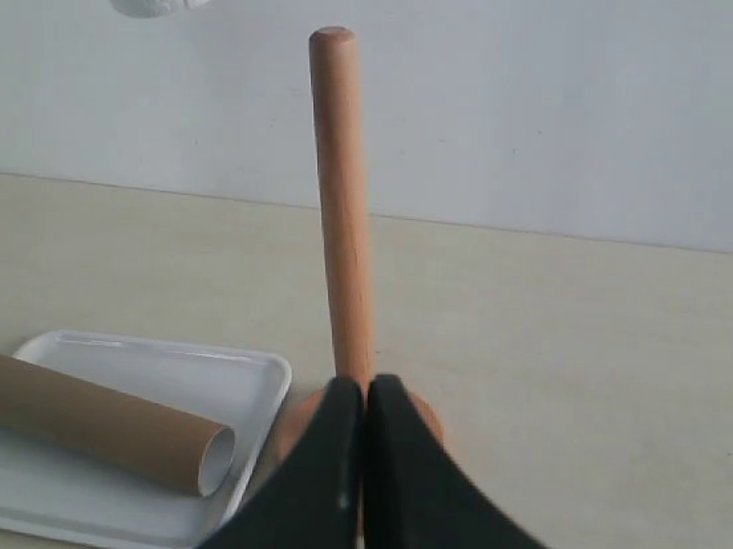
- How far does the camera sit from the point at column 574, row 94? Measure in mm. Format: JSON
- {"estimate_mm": 647}
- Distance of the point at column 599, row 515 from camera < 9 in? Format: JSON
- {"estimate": false}
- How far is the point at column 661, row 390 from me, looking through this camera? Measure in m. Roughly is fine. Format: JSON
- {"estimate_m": 0.54}
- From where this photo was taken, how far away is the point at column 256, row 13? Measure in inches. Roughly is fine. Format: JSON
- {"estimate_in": 28}
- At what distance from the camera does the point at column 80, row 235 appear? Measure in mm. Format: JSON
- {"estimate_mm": 808}
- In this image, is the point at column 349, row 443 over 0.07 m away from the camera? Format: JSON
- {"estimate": true}
